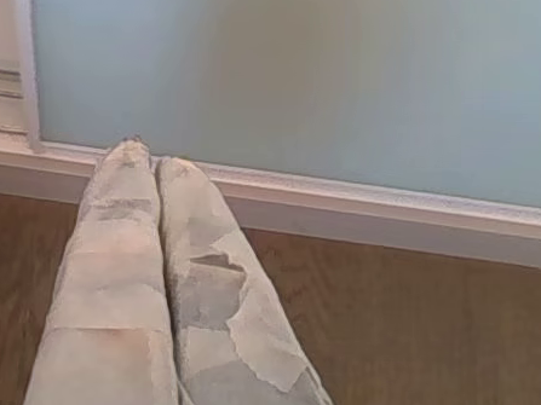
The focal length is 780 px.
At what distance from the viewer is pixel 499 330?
820 mm

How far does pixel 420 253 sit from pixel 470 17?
324mm

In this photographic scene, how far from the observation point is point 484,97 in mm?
637

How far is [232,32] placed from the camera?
1.870 feet

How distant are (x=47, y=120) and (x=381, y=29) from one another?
29.2 centimetres

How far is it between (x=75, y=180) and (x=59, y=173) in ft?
0.124

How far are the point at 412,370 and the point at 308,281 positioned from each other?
0.125 m

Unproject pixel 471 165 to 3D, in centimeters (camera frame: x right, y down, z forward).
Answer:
(16.2, -3.1, 71.7)

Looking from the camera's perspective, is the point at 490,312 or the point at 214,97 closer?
the point at 214,97

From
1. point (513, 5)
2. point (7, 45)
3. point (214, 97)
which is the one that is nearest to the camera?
point (513, 5)

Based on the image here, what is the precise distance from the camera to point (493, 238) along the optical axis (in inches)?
32.18

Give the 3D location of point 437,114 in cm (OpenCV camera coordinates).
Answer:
(12.4, -6.8, 65.5)

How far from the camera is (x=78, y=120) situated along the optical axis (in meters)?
0.670

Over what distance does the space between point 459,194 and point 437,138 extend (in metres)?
0.096

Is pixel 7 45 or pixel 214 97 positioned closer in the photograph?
pixel 214 97

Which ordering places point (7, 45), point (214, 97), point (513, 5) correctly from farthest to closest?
1. point (7, 45)
2. point (214, 97)
3. point (513, 5)

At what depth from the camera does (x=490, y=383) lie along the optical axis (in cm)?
79.3

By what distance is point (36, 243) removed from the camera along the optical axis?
0.744 metres

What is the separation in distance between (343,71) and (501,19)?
0.109 m

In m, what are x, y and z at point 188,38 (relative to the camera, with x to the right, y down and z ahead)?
(-0.061, -0.120, 0.574)

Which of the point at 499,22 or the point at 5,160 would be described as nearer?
the point at 499,22

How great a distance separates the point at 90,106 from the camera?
0.651 metres

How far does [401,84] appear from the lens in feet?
2.039
